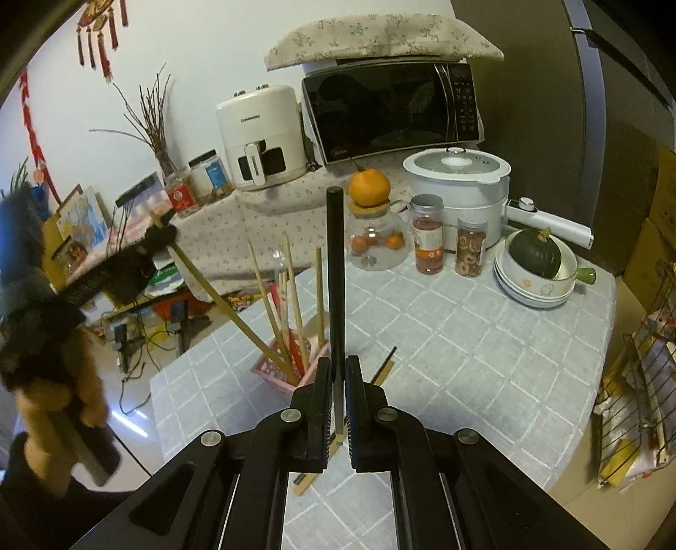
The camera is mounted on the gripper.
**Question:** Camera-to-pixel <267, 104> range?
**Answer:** 51.7 cm

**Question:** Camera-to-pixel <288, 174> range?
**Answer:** 65.7 cm

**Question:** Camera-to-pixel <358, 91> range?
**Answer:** 47.0 cm

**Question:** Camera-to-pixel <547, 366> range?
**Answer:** 28.8 cm

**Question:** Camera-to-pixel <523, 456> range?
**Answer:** 21.7 cm

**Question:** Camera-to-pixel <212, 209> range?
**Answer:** 67.4 cm

